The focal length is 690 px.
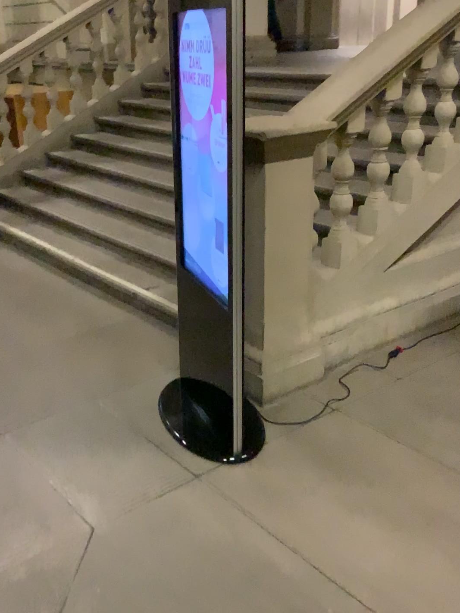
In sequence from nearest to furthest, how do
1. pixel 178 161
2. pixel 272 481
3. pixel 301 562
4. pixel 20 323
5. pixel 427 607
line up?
pixel 427 607 < pixel 301 562 < pixel 272 481 < pixel 178 161 < pixel 20 323

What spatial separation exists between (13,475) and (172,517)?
717mm

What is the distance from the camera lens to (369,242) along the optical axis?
3744 millimetres

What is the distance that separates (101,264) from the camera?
4.87m

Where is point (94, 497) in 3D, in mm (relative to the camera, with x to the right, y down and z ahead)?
(-528, 746, 2668)

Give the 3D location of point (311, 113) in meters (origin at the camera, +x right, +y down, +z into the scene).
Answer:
(0.37, -0.87, 3.12)

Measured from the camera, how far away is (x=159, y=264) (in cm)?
484

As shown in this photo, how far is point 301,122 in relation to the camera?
3022mm

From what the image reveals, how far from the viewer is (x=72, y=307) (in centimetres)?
450

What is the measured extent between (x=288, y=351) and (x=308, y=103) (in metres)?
1.18

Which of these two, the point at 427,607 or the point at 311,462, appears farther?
the point at 311,462

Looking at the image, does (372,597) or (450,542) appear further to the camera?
(450,542)

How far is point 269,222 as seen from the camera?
309cm

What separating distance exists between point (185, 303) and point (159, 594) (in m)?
1.55

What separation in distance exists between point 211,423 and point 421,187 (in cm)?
185

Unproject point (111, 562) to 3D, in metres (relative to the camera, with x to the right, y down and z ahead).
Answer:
(-0.41, 0.87, 2.34)

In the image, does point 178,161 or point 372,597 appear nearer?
point 372,597

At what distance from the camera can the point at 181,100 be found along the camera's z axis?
9.99 feet

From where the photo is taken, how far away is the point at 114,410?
10.8ft

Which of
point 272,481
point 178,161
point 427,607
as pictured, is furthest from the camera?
point 178,161

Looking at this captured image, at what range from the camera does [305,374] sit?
3510mm

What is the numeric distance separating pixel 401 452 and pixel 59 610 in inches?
60.6

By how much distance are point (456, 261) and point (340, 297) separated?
102 centimetres
